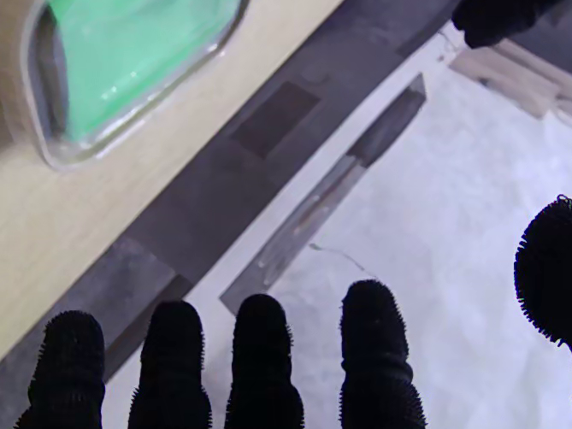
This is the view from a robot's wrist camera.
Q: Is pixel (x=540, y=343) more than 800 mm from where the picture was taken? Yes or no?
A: no
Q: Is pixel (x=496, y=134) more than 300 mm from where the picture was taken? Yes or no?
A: yes
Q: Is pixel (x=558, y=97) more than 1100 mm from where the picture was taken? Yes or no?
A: no
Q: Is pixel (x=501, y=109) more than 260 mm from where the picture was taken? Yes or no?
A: yes
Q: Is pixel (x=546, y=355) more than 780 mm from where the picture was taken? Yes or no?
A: no
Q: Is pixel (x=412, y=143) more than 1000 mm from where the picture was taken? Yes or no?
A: no
